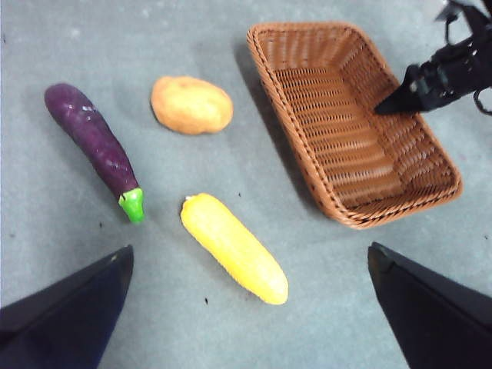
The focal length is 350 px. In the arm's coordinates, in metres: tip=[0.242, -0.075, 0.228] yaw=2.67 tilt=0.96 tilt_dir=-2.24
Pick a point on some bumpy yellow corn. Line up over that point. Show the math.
Bumpy yellow corn: at (207, 219)
Spot straight below the gripper: (186, 344)
Error right in the image ≈ 0.005 m
Error up in the image ≈ 0.102 m
Image right, in the arm's axes = (cos(yaw), sin(yaw)) = (cos(2.67), sin(2.67)) = (-0.891, 0.454)
Image up, in the arm's axes = (-sin(yaw), cos(yaw)) = (-0.454, -0.891)
Move = error right * image right + error up * image up = 0.005 * (-0.891, 0.454) + 0.102 * (-0.454, -0.891) = (-0.051, -0.089) m
New position = tip + move = (0.242, -0.075) + (-0.051, -0.089) = (0.191, -0.164) m
Distance to move = sqrt((-0.051)^2 + (-0.089)^2) = 0.103 m
Already lined up (within 0.02 m)? 0.103 >= 0.02, so no
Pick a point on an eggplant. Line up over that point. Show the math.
Eggplant: at (71, 108)
Spot straight below the gripper: (186, 344)
Error right in the image ≈ -0.138 m
Error up in the image ≈ 0.202 m
Image right, in the arm's axes = (cos(yaw), sin(yaw)) = (cos(2.67), sin(2.67)) = (-0.891, 0.454)
Image up, in the arm's axes = (-sin(yaw), cos(yaw)) = (-0.454, -0.891)
Move = error right * image right + error up * image up = -0.138 * (-0.891, 0.454) + 0.202 * (-0.454, -0.891) = (0.031, -0.243) m
New position = tip + move = (0.242, -0.075) + (0.031, -0.243) = (0.273, -0.318) m
Distance to move = sqrt(0.031^2 + (-0.243)^2) = 0.245 m
Already lined up (within 0.02 m)? 0.245 >= 0.02, so no
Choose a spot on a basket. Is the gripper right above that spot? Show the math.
Basket: at (374, 169)
Spot straight below the gripper: (186, 344)
Error right in the image ≈ 0.225 m
Error up in the image ≈ 0.220 m
Image right, in the arm's axes = (cos(yaw), sin(yaw)) = (cos(2.67), sin(2.67)) = (-0.891, 0.454)
Image up, in the arm's axes = (-sin(yaw), cos(yaw)) = (-0.454, -0.891)
Move = error right * image right + error up * image up = 0.225 * (-0.891, 0.454) + 0.220 * (-0.454, -0.891) = (-0.300, -0.094) m
New position = tip + move = (0.242, -0.075) + (-0.300, -0.094) = (-0.058, -0.169) m
Distance to move = sqrt((-0.300)^2 + (-0.094)^2) = 0.314 m
Lined up (within 0.02 m)? 0.314 >= 0.02, so no
